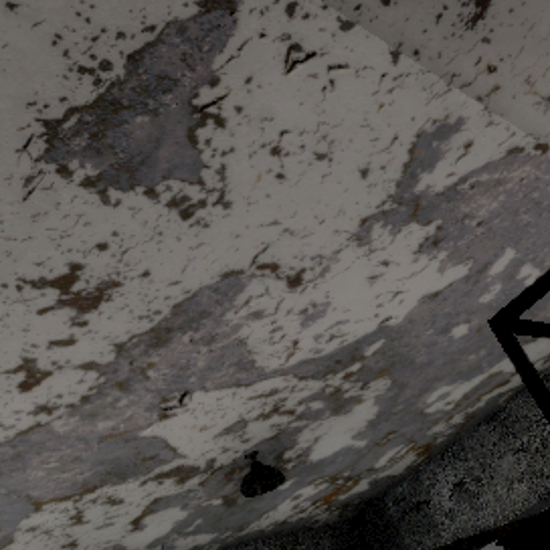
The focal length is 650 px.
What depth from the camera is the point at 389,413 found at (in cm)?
932

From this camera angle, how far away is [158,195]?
4.47 metres

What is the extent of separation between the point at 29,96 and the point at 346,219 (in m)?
2.44

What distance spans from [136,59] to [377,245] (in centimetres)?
274

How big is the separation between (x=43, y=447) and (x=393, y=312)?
358 cm

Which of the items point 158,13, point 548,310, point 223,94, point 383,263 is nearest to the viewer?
point 158,13

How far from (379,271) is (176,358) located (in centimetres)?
199

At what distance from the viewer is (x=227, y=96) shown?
402cm

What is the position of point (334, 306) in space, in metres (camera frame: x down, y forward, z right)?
(0.31, 6.33, 0.61)

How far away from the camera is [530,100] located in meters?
4.85

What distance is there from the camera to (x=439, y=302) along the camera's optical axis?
705 cm

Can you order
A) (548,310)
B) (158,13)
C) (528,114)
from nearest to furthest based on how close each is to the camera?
(158,13) → (528,114) → (548,310)

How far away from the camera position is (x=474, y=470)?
38.2 ft

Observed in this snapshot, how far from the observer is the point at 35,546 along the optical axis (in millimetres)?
8392

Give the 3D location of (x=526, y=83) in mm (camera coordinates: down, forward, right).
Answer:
(-1445, 4698, 1902)

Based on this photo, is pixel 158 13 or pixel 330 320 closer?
pixel 158 13

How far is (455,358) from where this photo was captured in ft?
28.2

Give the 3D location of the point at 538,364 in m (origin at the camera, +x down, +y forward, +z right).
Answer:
(1.52, 10.20, 4.45)

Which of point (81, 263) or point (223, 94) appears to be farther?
point (81, 263)

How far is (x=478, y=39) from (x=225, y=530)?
9051 mm

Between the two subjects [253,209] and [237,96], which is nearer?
[237,96]

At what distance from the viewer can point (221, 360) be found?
21.0 feet

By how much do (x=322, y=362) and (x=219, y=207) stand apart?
3004 mm
